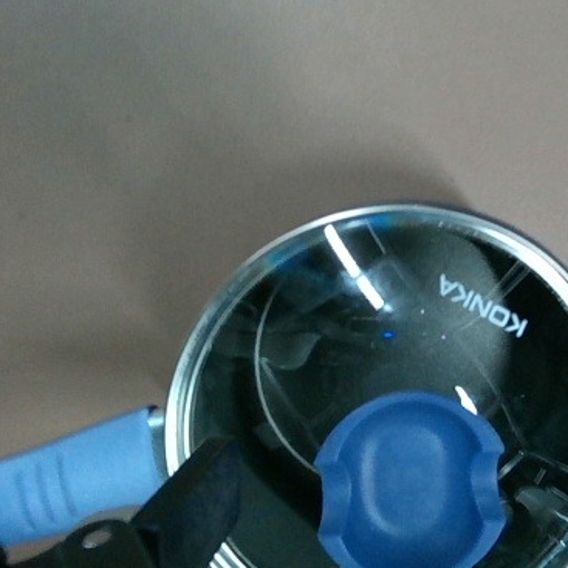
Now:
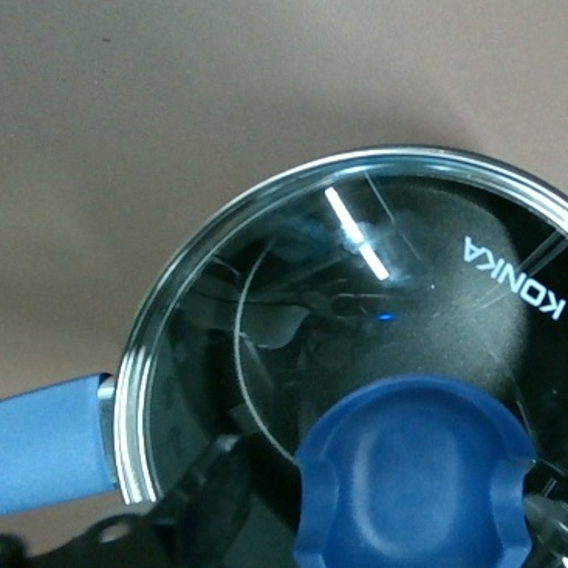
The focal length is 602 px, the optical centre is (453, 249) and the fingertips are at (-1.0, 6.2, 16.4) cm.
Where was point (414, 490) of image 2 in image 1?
[411, 483]
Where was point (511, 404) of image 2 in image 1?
[493, 407]
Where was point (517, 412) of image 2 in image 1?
[499, 414]
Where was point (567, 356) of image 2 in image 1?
[546, 362]
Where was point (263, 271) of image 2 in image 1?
[276, 305]
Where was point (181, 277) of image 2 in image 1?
[214, 325]
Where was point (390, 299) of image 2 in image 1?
[388, 322]
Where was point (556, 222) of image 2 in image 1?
[517, 256]
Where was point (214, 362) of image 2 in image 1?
[239, 387]
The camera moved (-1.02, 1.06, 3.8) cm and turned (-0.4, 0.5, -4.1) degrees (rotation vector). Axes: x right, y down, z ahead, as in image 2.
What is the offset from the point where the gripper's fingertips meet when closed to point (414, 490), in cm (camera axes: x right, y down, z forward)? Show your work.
In image 1: (411, 483)
Lens distortion: small
With the camera's turn undone = (411, 483) rotated by (0.4, -0.5, 4.1) degrees = (389, 475)
Disparity in x = 389 - 414 = -25 px
Pixels from centre = 389 - 453 = -64 px
Depth = (focal length × move right - pixels from centre × move ahead) / disparity = (602 × (-1.02) - (-64) × 3.8) / (-25) = (-614.04 - (-243.2)) / (-25) = -370.84 / (-25) = 14.8 cm
Right of the camera = (x - centre x) × depth / focal length = (414 - 453) × 14.8 / 602 = -1.0 cm
Down from the camera = (y - centre y) × depth / focal length = (490 - 249) × 14.8 / 602 = 5.9 cm
Offset = (right, down, depth) - fingertips = (-1.0, 5.9, 14.8) - (-1.0, 6.2, 16.4) = (0.0, -0.3, -1.6) cm
Between the fingers? yes
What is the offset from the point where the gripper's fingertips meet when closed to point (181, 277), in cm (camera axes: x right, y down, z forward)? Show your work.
In image 1: (214, 325)
Lens distortion: small
With the camera's turn undone = (214, 325) rotated by (0.4, -0.5, 4.1) degrees = (203, 303)
Disparity in y = 303 - 277 = 26 px
Pixels from centre = 303 - 249 = 54 px
Depth = (focal length × move down - pixels from centre × move ahead) / disparity = (602 × 1.06 - 54 × 3.8) / 26 = (638.12 - 205.2) / 26 = 432.92 / 26 = 16.7 cm
Right of the camera = (x - centre x) × depth / focal length = (181 - 453) × 16.7 / 602 = -7.5 cm
Down from the camera = (y - centre y) × depth / focal length = (277 - 249) × 16.7 / 602 = 0.8 cm
Offset = (right, down, depth) - fingertips = (-7.5, 0.8, 16.7) - (-1.0, 6.2, 16.4) = (-6.5, -5.4, 0.3) cm
Between the fingers? no
